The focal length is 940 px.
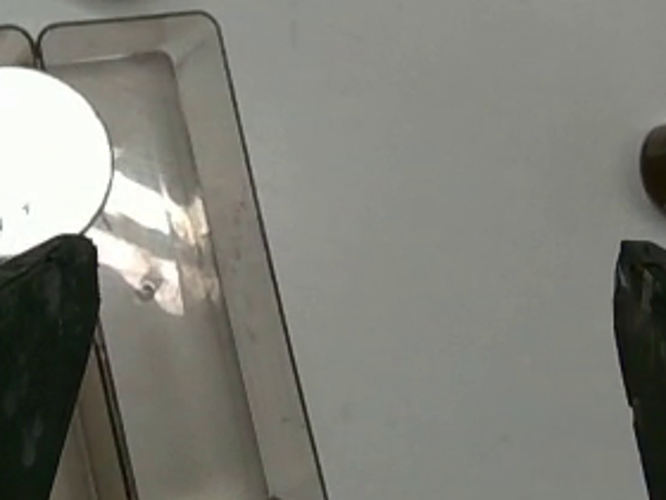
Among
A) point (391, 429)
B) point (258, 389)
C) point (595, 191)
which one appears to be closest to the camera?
point (258, 389)

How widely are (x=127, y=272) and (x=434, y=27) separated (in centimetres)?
22.3

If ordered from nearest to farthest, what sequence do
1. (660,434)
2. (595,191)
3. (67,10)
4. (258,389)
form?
(660,434) < (67,10) < (258,389) < (595,191)

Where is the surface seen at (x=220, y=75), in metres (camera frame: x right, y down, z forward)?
(-0.056, -0.087, 0.463)

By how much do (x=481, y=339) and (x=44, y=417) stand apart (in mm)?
410

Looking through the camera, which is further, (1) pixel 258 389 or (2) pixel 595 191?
(2) pixel 595 191

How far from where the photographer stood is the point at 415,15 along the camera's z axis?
52.0cm

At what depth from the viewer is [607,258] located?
1.878ft

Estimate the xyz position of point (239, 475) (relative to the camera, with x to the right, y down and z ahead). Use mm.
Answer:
(-43, 104, 454)

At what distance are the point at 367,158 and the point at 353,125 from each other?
19 millimetres

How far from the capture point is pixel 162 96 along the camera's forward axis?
44.9 centimetres

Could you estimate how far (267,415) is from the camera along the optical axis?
0.46 metres

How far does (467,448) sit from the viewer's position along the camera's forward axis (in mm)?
514

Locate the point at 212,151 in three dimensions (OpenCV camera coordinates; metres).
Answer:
(-0.058, -0.049, 0.459)

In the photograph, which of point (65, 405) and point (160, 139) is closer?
point (65, 405)

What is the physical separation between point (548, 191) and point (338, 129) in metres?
0.14

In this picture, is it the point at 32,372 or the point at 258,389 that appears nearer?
the point at 32,372

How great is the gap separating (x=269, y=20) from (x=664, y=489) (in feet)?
1.29

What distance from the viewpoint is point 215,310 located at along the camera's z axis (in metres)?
0.45

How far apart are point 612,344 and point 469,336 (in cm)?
10.6

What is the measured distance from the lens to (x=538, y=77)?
1.831ft

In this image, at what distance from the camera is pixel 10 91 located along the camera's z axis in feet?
0.89

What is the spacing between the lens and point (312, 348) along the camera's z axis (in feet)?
1.56
